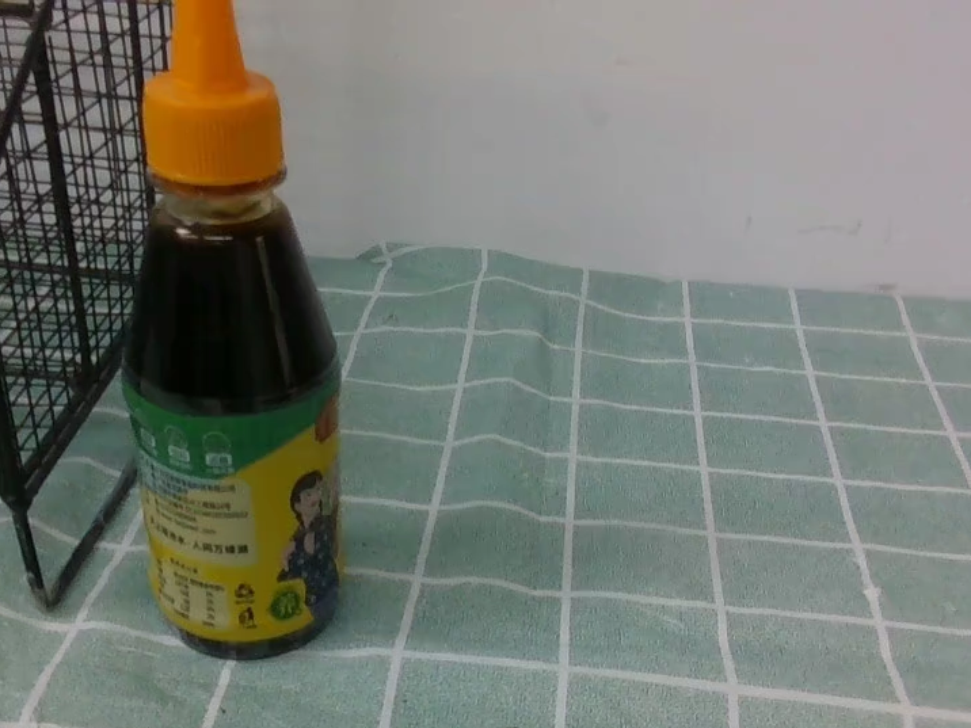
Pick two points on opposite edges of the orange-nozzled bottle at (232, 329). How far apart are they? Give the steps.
True span ≈ 5.1 cm
Endpoints: (130, 331), (332, 328)
Span in pixels = √((332 − 130)² + (331 − 328)²) = 202 px
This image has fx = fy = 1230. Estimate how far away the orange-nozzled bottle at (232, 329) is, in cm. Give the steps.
Distance from the camera = focal length × true span / span in pixels = 1230 × 5.1 / 202 = 31.1 cm
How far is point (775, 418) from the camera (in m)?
0.48
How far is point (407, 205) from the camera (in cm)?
56.8
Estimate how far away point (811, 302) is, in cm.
56.3
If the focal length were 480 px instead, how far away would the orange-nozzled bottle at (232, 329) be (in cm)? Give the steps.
Distance from the camera = focal length × true span / span in pixels = 480 × 5.1 / 202 = 12.1 cm
